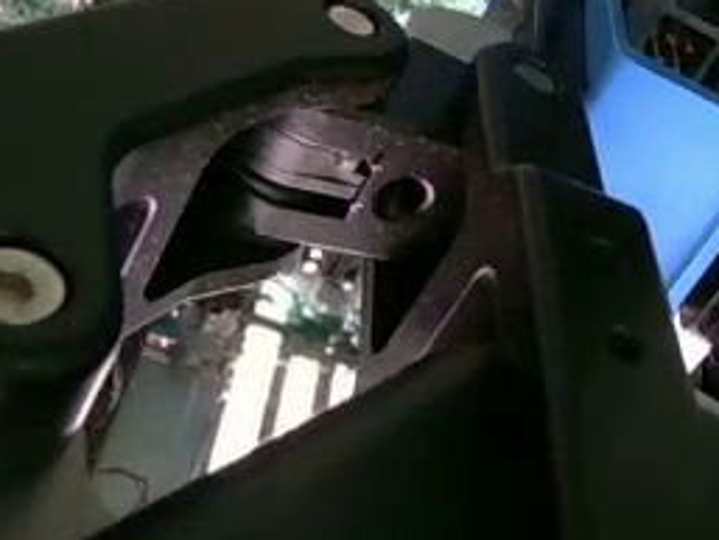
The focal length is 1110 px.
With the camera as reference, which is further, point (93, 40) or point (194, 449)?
point (194, 449)

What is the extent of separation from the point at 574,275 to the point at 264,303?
17.36 inches

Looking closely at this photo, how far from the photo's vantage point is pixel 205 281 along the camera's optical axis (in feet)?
0.35

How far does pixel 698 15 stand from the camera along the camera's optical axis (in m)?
0.12

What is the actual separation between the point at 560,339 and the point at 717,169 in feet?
0.18

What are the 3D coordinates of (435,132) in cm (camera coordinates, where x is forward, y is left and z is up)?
(11.1, -0.8, 1.4)

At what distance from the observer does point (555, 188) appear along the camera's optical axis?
9.5 cm

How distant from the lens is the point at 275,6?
106 mm

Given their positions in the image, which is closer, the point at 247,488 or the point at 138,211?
the point at 247,488

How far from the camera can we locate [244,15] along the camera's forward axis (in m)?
0.10

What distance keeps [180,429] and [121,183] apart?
380 mm

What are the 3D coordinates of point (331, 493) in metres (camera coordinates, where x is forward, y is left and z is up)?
(0.073, 0.001, -0.014)

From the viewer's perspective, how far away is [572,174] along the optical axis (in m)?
0.10

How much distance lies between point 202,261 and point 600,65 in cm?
5.0

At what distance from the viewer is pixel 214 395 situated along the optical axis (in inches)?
18.95

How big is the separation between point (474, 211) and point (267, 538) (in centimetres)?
4.2

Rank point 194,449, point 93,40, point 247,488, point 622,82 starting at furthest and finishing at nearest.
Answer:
point 194,449, point 622,82, point 93,40, point 247,488

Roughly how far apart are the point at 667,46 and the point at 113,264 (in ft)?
0.26

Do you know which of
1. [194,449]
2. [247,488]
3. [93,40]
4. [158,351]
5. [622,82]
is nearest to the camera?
[247,488]

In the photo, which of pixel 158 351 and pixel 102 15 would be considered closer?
pixel 102 15

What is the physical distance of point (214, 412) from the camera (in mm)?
474

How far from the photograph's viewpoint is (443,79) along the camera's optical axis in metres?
0.12

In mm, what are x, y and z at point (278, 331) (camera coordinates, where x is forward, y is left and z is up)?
(528, 35, -27)
